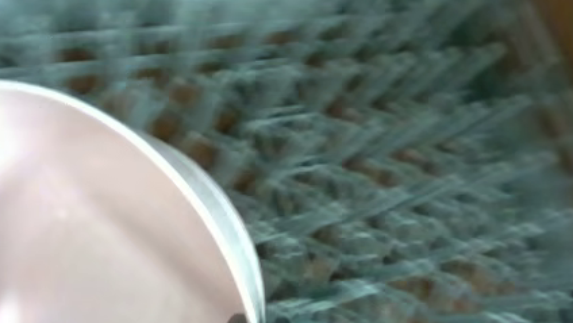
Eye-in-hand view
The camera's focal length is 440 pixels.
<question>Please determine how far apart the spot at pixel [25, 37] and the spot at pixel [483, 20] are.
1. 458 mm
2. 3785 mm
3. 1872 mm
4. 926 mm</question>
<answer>1</answer>
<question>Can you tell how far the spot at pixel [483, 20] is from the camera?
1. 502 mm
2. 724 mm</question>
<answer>1</answer>
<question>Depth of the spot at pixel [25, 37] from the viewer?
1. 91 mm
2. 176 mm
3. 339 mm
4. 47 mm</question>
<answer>3</answer>
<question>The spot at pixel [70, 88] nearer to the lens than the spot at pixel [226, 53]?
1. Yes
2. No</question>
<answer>1</answer>
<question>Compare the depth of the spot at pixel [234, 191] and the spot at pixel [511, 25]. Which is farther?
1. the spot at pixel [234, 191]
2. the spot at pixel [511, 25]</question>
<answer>2</answer>
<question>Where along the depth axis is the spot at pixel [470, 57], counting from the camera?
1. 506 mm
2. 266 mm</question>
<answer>1</answer>
